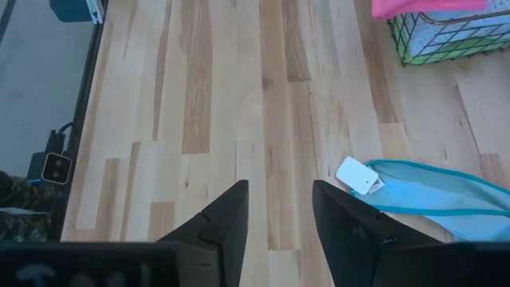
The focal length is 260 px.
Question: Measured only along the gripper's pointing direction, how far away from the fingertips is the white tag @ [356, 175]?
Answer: 22.4 centimeters

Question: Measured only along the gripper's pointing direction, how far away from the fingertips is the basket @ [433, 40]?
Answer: 27.4 centimeters

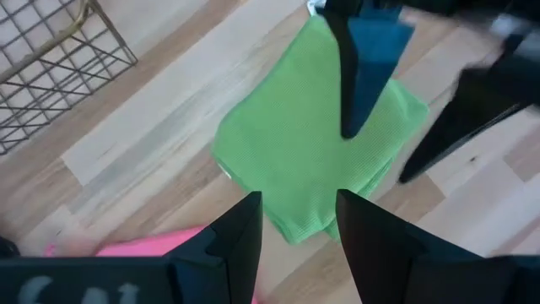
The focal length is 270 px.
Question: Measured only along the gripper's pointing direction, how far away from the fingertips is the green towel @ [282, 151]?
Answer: 18.2 centimeters

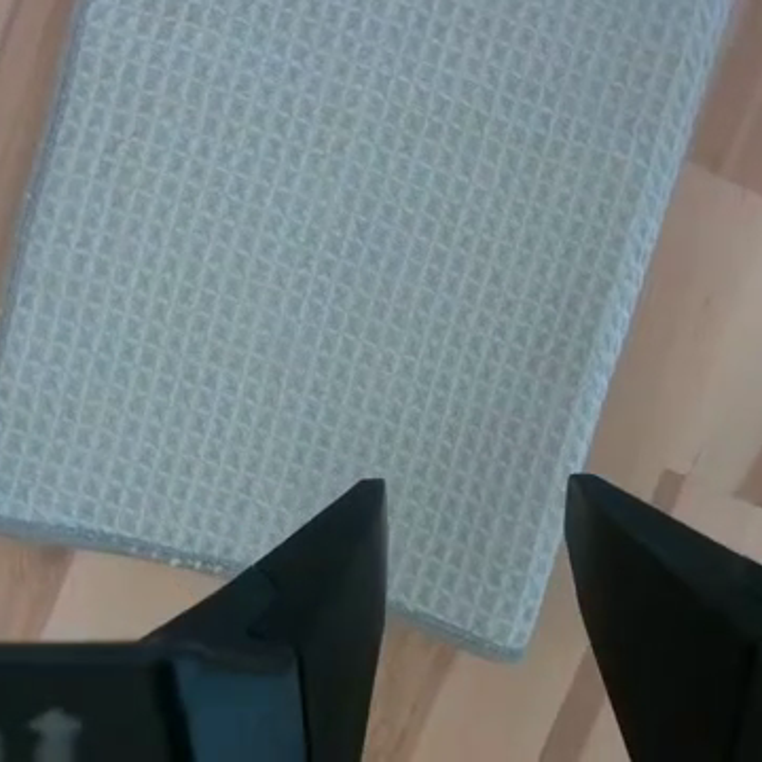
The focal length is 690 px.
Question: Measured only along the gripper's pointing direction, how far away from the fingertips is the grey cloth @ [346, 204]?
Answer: 13.4 centimeters

